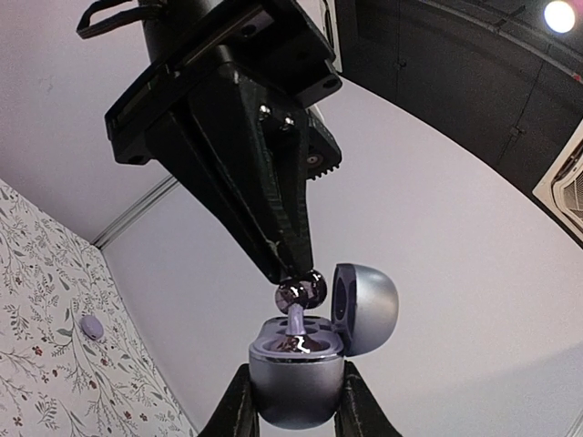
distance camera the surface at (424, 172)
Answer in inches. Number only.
29
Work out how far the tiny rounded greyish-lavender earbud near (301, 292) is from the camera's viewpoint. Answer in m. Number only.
0.11
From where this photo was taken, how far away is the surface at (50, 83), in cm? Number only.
47
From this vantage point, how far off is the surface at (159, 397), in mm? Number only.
502
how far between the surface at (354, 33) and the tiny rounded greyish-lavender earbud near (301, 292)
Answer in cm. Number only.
392
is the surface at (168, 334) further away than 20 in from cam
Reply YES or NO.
YES
